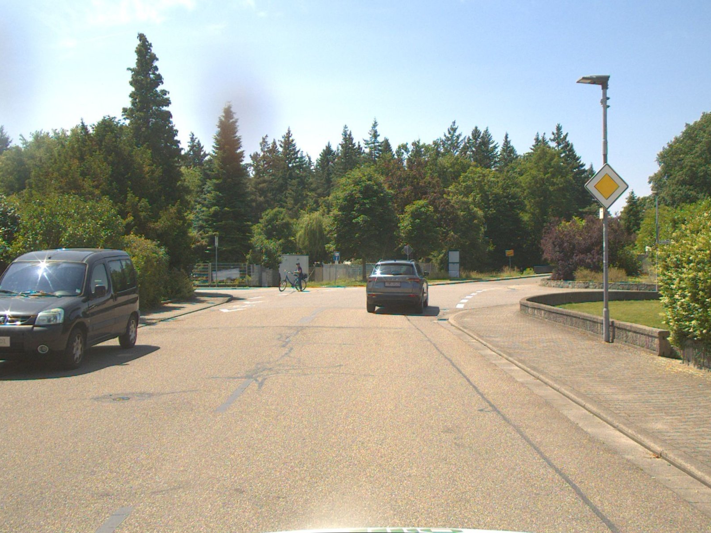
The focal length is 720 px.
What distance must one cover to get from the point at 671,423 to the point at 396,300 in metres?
14.9

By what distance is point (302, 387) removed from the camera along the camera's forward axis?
9075 mm

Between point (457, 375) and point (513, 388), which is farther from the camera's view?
point (457, 375)

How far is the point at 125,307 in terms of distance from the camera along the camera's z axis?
12905 mm

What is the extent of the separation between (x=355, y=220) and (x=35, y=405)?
5163cm

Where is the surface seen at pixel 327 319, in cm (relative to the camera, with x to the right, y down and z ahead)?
(-75, 137, 1961)

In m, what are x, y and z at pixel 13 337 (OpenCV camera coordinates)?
(-4.77, 0.94, 10.10)

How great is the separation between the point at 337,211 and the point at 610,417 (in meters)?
53.8

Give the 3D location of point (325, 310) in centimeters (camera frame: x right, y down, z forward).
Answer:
(-98, 135, 2312)

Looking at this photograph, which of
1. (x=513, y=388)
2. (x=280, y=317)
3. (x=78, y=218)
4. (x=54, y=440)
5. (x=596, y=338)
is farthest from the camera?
(x=280, y=317)

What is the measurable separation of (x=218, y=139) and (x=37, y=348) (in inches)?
1909

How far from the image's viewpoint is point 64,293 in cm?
1111

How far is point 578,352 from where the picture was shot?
1195 cm

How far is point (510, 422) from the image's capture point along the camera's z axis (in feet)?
23.0

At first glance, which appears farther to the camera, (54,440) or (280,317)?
(280,317)

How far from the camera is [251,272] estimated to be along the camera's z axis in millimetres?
54497

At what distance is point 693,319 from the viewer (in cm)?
985

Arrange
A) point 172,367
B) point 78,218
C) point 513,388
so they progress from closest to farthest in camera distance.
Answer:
point 513,388
point 172,367
point 78,218

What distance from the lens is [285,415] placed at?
287 inches

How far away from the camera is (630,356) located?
11.1 m

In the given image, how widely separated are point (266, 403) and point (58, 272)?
7410mm

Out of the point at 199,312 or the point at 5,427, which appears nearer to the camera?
the point at 5,427

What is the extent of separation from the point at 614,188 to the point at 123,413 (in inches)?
377
